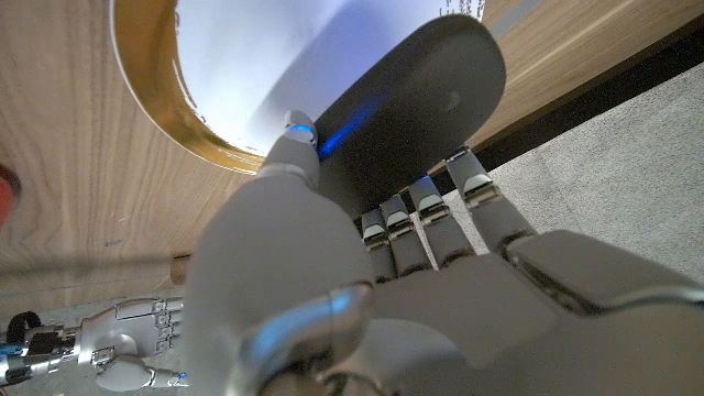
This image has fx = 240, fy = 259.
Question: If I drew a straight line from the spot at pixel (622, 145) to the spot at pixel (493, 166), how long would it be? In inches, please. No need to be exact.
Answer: 6

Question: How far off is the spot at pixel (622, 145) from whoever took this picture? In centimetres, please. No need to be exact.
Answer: 30

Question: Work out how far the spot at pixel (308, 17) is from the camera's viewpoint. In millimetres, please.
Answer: 159

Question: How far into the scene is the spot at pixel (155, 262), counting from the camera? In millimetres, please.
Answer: 522

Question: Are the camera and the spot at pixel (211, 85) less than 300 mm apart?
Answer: Yes

